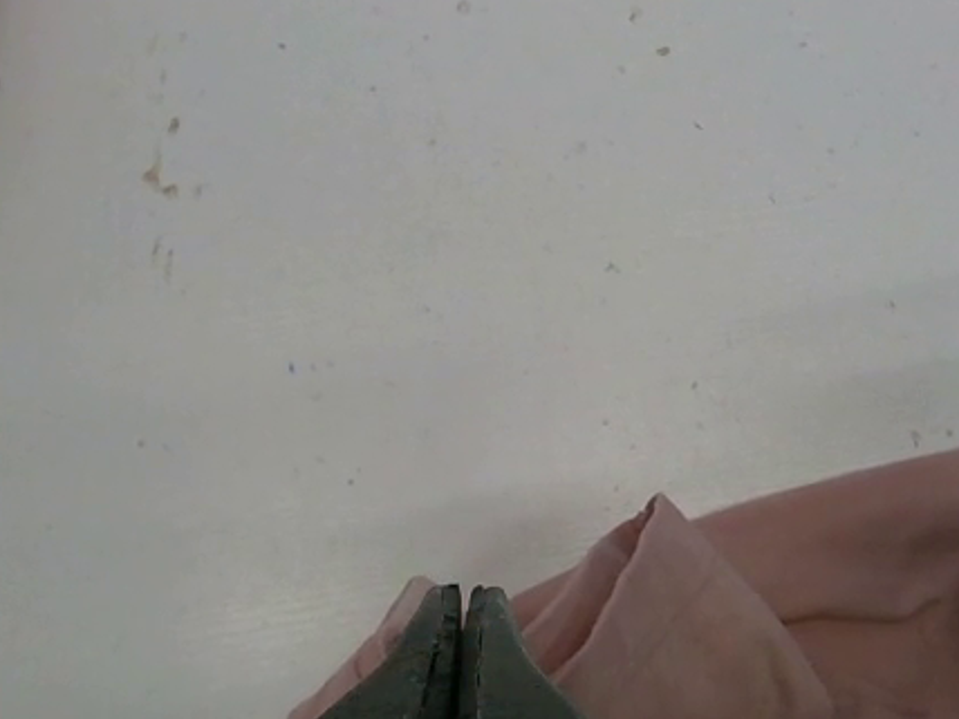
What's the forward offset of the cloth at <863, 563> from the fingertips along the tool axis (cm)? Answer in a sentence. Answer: Along the gripper's pointing direction, the cloth at <863, 563> lies ahead of the fingertips by 13.5 centimeters.
